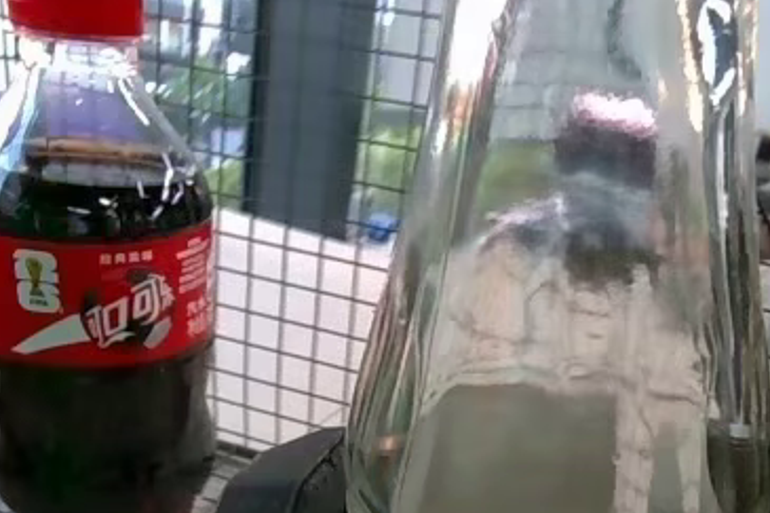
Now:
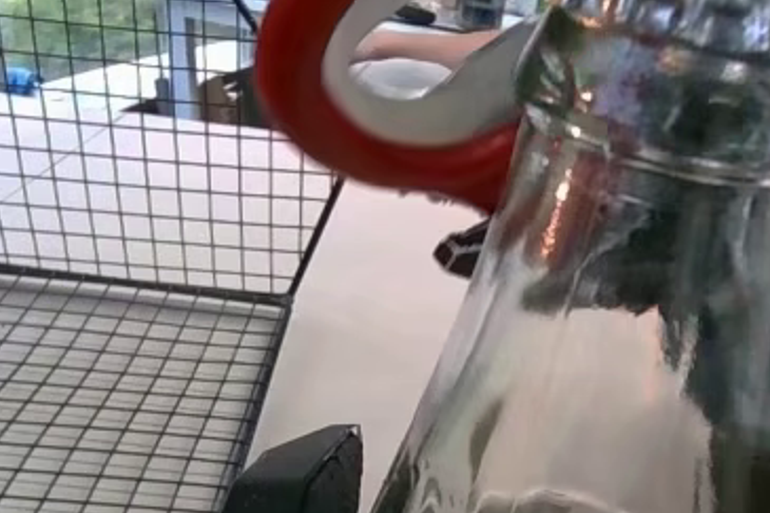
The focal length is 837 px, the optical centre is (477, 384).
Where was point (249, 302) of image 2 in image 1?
out of view
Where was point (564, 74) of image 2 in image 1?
moved
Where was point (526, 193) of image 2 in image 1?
moved
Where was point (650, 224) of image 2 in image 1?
moved
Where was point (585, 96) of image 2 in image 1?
moved
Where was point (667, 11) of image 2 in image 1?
out of view
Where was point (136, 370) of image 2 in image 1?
out of view
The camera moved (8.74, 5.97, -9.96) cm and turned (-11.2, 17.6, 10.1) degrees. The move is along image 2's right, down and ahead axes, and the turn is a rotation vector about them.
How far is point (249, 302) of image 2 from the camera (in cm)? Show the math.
Same point in image 1: out of view, so can't triangulate
Depth ≈ 38.3 cm
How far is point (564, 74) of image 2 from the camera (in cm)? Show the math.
Same point in image 1: it moved, so can't triangulate
Depth ≈ 7.1 cm
